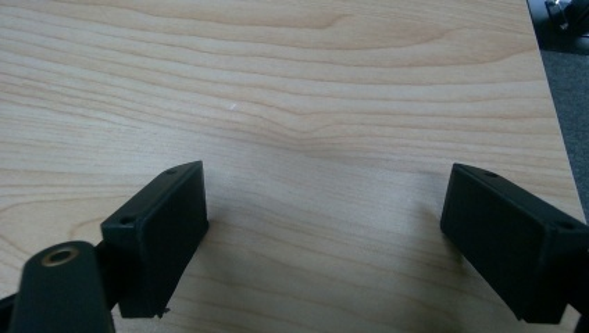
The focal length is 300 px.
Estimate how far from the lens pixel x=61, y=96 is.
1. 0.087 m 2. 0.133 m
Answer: 2
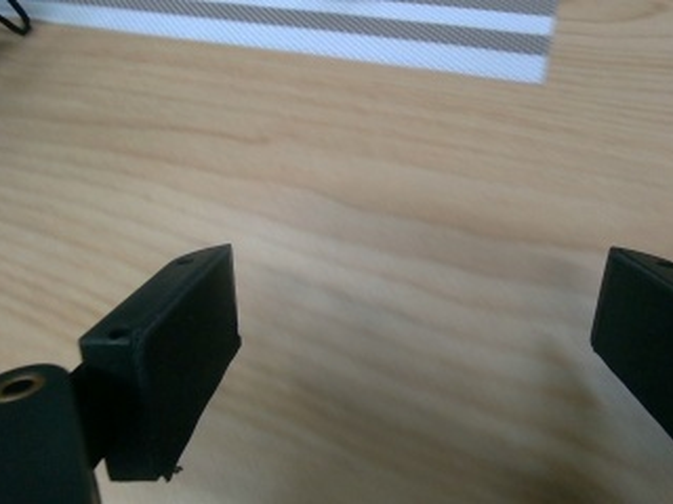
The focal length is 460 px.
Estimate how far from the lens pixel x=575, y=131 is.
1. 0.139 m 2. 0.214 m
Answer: 1
